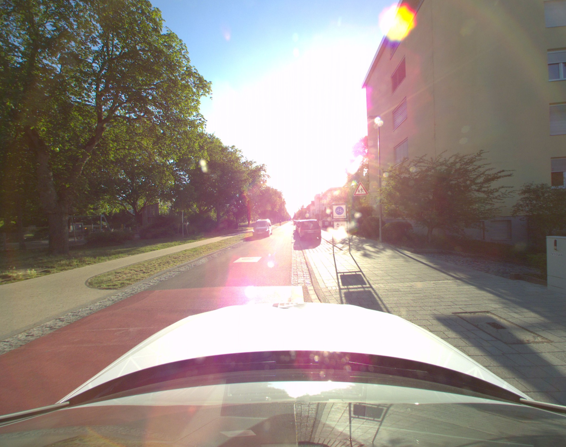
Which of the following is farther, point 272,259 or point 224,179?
point 224,179

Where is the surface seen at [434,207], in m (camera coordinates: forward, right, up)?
(9.70, 6.75, 0.67)

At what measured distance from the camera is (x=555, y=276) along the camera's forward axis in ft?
12.6

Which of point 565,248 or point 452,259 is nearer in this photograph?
point 565,248

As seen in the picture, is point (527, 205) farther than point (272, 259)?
Yes

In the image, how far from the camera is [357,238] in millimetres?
14978

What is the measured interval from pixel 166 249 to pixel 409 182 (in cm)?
1388

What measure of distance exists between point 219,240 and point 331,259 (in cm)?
1198

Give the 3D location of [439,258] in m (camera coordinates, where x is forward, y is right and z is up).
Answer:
(7.30, 5.24, -1.23)

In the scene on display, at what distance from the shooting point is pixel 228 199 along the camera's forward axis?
34867 mm

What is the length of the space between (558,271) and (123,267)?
11505mm

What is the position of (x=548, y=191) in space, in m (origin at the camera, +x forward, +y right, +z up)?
(8.80, 10.86, 1.25)

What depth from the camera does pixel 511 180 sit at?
1115cm

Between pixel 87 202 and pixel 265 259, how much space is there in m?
15.7

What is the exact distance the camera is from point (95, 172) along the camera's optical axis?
11594 millimetres

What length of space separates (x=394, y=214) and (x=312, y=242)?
5.80 metres

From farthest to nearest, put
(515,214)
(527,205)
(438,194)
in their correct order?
(515,214) > (527,205) > (438,194)

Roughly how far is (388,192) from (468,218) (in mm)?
3289

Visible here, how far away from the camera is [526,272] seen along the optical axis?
187 inches

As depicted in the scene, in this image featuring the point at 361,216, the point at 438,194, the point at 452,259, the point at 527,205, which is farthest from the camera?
the point at 361,216

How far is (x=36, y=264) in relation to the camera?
753cm

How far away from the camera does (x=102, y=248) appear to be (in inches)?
475

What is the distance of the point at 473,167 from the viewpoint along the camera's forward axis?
953 cm
